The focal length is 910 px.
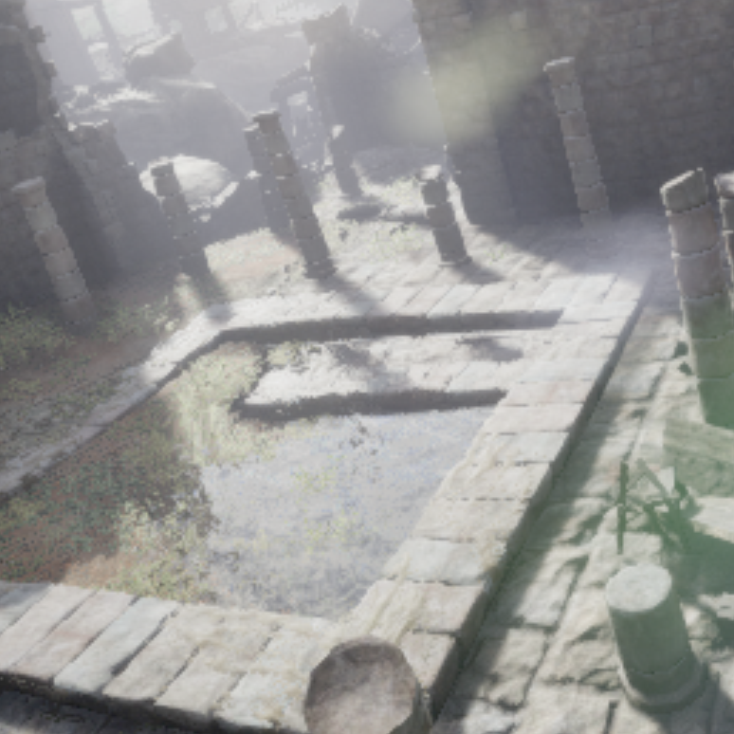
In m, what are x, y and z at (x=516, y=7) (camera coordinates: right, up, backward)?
(3.25, 7.92, -18.79)

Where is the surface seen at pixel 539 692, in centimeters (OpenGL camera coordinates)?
(159, -277, -864)

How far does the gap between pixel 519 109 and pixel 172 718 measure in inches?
575

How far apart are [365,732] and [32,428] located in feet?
46.6

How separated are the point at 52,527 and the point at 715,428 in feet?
31.2

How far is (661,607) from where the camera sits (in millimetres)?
7632

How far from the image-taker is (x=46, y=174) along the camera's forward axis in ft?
75.0

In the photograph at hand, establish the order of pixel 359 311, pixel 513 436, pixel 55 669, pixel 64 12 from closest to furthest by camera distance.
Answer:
1. pixel 55 669
2. pixel 513 436
3. pixel 359 311
4. pixel 64 12

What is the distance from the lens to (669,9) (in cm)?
1726

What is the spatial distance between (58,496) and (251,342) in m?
4.82

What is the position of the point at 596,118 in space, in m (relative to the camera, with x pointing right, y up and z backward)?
(5.09, 5.52, -19.20)

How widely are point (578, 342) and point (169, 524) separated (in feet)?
20.4

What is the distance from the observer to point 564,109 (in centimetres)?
1639

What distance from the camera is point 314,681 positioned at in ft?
14.7

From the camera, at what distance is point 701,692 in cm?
789

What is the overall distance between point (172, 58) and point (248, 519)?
3035 cm

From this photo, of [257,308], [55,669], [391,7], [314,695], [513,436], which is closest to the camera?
[314,695]

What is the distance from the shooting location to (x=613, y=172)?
64.4 feet

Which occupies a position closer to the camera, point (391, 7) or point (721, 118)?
point (721, 118)

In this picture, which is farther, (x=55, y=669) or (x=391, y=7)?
(x=391, y=7)

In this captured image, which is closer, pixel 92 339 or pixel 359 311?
pixel 359 311

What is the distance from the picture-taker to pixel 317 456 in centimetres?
1444

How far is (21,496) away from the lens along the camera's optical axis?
1557 centimetres
